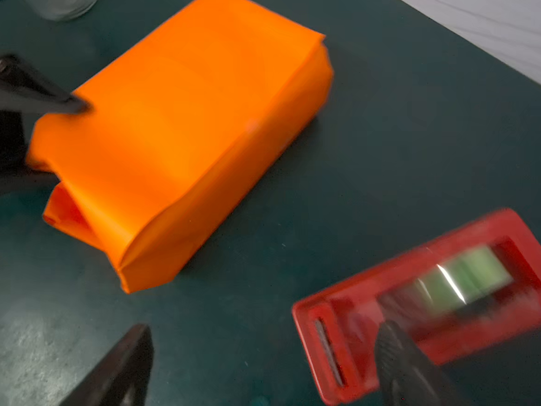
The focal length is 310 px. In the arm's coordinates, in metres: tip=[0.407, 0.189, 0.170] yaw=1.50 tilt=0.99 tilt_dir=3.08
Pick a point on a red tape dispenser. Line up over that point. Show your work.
Red tape dispenser: pixel (439, 308)
Spot straight below the gripper: (260, 355)
Gap right in the picture ≈ 0.108 m
Gap up in the picture ≈ 0.022 m
Picture right, in the arm's axes = (cos(yaw), sin(yaw)) = (cos(1.50), sin(1.50)) = (0.071, 0.997)
Picture up, in the arm's axes = (-sin(yaw), cos(yaw)) = (-0.997, 0.071)
Move = gap right × picture right + gap up × picture up = 0.108 × (0.071, 0.997) + 0.022 × (-0.997, 0.071) = (-0.014, 0.109) m
Target = tip + move = (0.407, 0.189) + (-0.014, 0.109) = (0.393, 0.298) m
Length of the move = √((-0.014)² + 0.109²) = 0.110 m
Lined up before moving (within 0.02 m)? 0.110 ≥ 0.02, so no
